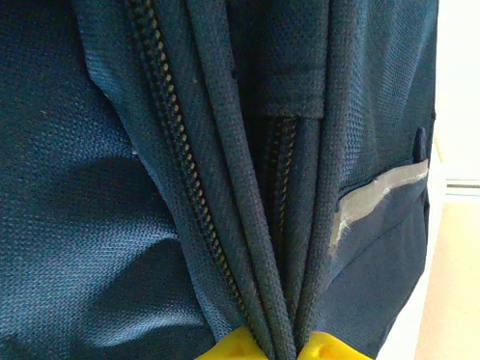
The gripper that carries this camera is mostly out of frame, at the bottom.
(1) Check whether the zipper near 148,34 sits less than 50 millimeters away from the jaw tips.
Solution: no
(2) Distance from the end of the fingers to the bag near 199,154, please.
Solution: approximately 5 centimeters
